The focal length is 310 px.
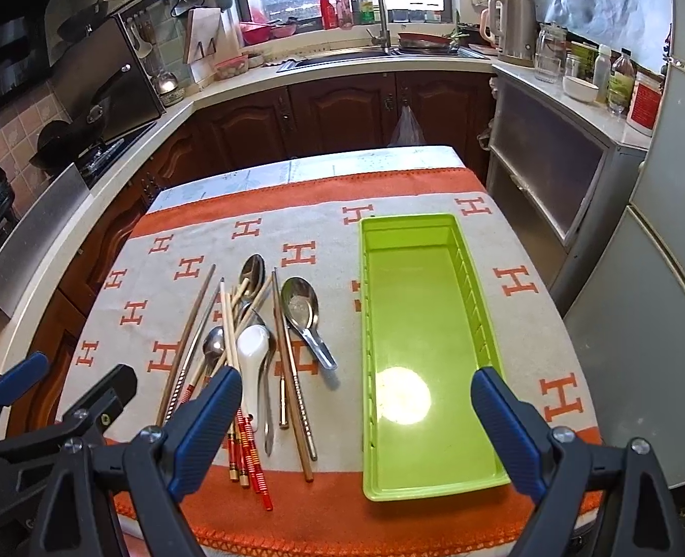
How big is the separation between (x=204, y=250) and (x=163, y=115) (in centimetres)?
77.1

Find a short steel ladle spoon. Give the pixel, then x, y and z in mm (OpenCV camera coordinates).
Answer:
(305, 312), at (-41, 37, 337)

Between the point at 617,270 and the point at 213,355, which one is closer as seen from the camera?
the point at 213,355

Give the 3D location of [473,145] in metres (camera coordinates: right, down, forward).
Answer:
(0.502, -0.520, 1.055)

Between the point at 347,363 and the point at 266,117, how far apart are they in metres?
0.973

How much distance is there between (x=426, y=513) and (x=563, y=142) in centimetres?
82.3

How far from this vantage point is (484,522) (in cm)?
17.4

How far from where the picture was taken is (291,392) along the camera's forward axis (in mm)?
275

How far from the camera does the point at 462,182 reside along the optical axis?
0.475 metres

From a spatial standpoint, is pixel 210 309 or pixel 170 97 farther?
pixel 170 97

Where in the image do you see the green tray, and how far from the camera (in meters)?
[478,319], 0.278 meters

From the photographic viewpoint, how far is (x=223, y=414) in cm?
9.8

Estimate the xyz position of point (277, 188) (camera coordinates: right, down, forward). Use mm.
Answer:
(-116, -159, 530)

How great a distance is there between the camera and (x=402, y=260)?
0.374 metres

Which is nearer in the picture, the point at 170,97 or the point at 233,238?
the point at 233,238

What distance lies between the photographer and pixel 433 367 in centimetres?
27.9

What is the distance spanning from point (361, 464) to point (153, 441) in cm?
20.8

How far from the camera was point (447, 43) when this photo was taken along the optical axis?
917 mm

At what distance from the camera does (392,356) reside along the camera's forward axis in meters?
0.294
